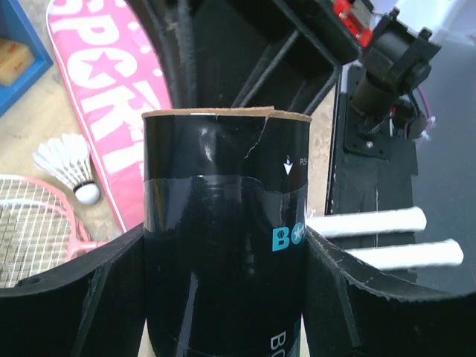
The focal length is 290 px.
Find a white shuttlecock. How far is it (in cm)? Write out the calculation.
Location: (63, 158)
Opposite edges: (61, 182), (89, 148)
Apparent size = sqrt((89 - 61)**2 + (182 - 148)**2) = 44 px
Physical size ~ 5.2 cm
Distance from the camera = focal length * physical size / apparent size = 290 * 5.2 / 44 = 34.3 cm
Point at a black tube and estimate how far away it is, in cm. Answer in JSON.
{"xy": [227, 175], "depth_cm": 9.0}
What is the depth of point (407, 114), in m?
0.473
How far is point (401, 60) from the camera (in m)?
0.351
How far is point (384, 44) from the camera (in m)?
0.360
